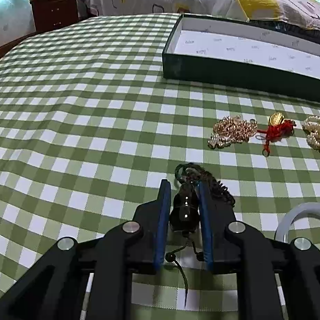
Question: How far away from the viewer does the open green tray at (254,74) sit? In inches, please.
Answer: Approximately 8.6 in.

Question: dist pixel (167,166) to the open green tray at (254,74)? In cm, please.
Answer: About 15.7 cm apart.

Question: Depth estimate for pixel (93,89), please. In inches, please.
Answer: Roughly 9.5 in from the viewpoint.

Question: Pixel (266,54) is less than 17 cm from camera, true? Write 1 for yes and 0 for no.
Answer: 0

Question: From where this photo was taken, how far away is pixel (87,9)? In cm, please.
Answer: About 166.6 cm.

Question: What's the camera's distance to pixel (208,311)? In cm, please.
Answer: Pixel (208,311) sits about 10.4 cm away.

